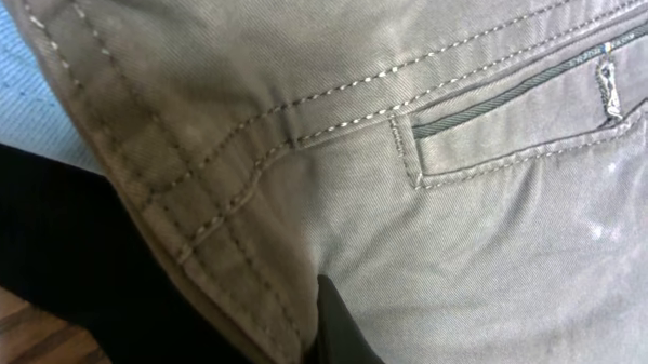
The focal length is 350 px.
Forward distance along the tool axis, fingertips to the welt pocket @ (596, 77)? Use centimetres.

3.9 cm

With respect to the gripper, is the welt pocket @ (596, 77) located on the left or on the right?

right

